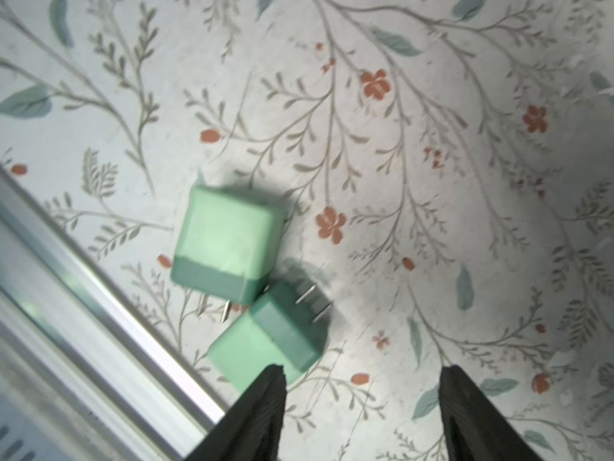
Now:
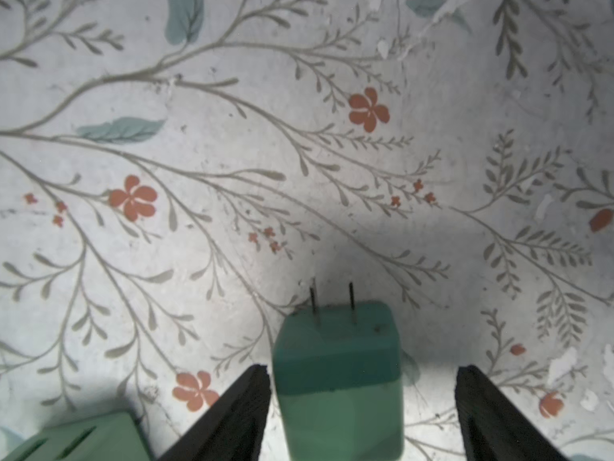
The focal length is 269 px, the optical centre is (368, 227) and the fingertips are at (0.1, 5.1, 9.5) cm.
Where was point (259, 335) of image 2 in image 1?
[391, 213]
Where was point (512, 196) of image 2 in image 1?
[589, 224]
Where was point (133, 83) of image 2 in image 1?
[418, 21]
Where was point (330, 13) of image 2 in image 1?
[545, 53]
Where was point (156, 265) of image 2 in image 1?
[361, 130]
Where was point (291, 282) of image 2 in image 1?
[431, 192]
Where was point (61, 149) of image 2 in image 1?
[355, 31]
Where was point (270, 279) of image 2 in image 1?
[420, 182]
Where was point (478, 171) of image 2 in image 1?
[577, 196]
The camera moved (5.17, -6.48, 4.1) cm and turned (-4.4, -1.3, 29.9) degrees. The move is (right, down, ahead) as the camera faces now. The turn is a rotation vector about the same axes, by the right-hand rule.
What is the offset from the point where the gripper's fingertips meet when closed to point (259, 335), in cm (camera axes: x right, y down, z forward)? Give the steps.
In image 1: (391, 213)
Lens distortion: small
With the camera's turn undone = (391, 213) rotated by (4.4, 1.3, -29.9) degrees = (382, 182)
Shift in y = 182 - 335 = -153 px
Pixels from centre = 182 - 227 = -45 px
Depth = (focal length * move down - pixels from centre * move ahead) / shift = (269 * (-6.48) - (-45) * 4.1) / (-153) = (-1743.12 - (-184.5)) / (-153) = -1558.62 / (-153) = 10.2 cm
Right of the camera: about -4.2 cm
Down from the camera: about 3.8 cm
Offset = (right, down, depth) - fingertips = (-4.2, 3.8, 10.2) - (0.1, 5.1, 9.5) = (-4.3, -1.3, 0.7) cm
Is that point where the fingertips would close? maybe
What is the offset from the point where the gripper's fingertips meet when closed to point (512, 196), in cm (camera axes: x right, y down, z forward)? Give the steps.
In image 1: (589, 224)
Lens distortion: small
With the camera's turn undone = (589, 224) rotated by (4.4, 1.3, -29.9) degrees = (566, 88)
Shift in y = 88 - 196 = -108 px
Pixels from centre = 88 - 227 = -139 px
Depth = (focal length * move down - pixels from centre * move ahead) / shift = (269 * (-6.48) - (-139) * 4.1) / (-108) = (-1743.12 - (-569.9)) / (-108) = -1173.22 / (-108) = 10.9 cm
Right of the camera = (x - centre x) * depth / focal length = (512 - 368) * 10.9 / 269 = 5.8 cm
Down from the camera = (y - centre y) * depth / focal length = (196 - 227) * 10.9 / 269 = -1.3 cm
Offset = (right, down, depth) - fingertips = (5.8, -1.3, 10.9) - (0.1, 5.1, 9.5) = (5.7, -6.4, 1.4) cm
Is that point where the fingertips would close? no
